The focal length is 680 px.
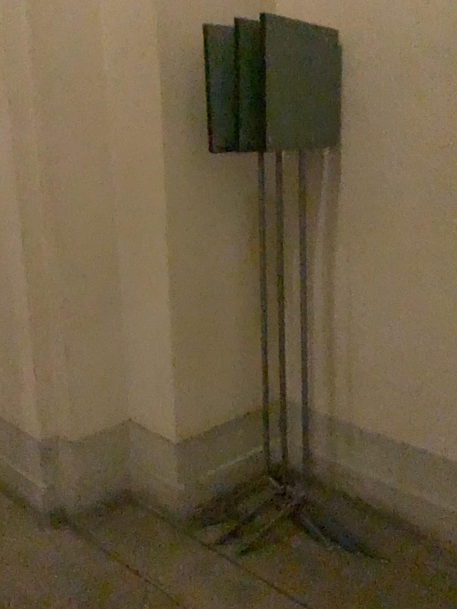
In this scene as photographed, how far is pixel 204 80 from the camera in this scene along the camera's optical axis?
89.8 inches

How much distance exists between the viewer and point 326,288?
8.76 ft

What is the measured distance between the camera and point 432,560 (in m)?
2.38

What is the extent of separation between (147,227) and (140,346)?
1.55ft

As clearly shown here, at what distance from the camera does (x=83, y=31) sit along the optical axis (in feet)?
7.67

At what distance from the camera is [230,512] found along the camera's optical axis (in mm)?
2668

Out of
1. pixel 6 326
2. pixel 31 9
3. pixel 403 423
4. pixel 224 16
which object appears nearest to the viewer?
pixel 31 9

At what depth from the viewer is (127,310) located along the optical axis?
259cm

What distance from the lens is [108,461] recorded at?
8.82 ft

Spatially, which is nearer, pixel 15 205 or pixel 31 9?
pixel 31 9

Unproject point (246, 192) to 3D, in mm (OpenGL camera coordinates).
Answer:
(70, 437, -2613)

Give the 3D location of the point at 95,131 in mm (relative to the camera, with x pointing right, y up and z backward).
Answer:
(-482, 629, -2421)

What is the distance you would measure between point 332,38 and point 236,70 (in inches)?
16.2

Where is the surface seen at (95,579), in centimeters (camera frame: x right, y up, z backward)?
(-44, -91, -231)

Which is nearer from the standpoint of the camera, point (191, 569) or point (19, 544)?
point (191, 569)

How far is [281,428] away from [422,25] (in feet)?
5.62

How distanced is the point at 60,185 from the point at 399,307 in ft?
4.27

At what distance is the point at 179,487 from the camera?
2.65m

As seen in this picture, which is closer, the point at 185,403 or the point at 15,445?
the point at 185,403

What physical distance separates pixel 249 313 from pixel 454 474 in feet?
3.15

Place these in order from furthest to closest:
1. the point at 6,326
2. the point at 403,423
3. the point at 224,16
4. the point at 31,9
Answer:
the point at 6,326 > the point at 403,423 > the point at 224,16 > the point at 31,9

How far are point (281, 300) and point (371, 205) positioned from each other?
581 mm

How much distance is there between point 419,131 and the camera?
2.22 metres
